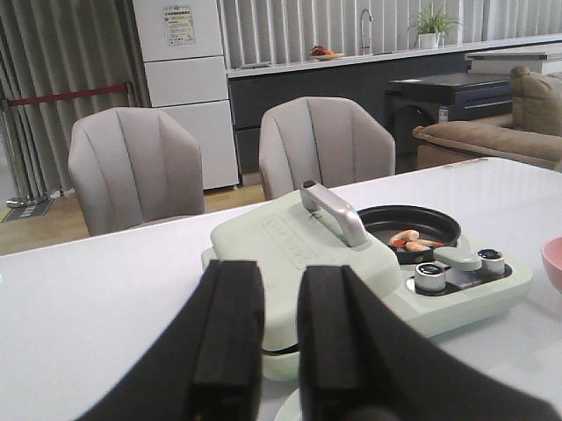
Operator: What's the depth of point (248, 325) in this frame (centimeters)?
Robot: about 8.6 cm
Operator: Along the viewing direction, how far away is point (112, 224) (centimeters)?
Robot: about 166.2 cm
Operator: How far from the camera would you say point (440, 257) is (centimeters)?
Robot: about 50.2 cm
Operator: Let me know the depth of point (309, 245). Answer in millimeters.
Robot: about 493 mm
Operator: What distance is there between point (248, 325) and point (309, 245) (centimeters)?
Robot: about 41.0 cm
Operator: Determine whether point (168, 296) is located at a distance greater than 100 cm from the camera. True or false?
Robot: false
